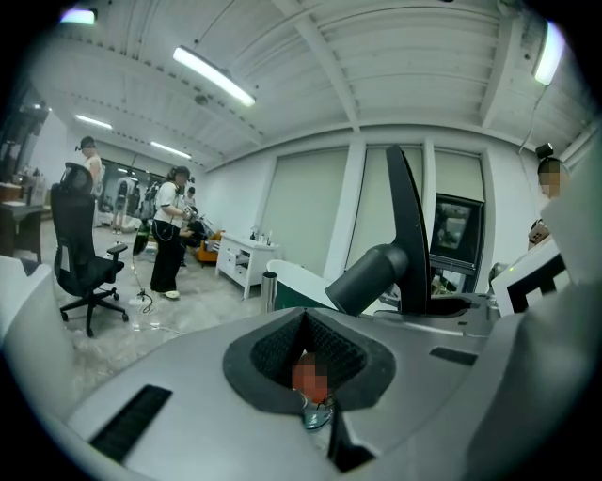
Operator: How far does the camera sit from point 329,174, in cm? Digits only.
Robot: 212.1
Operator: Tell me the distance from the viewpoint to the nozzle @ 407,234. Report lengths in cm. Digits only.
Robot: 11.7
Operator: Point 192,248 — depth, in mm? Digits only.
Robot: 2831
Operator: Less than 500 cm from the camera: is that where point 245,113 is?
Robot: yes
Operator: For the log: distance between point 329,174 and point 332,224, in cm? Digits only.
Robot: 83.3
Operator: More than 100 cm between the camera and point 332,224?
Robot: yes
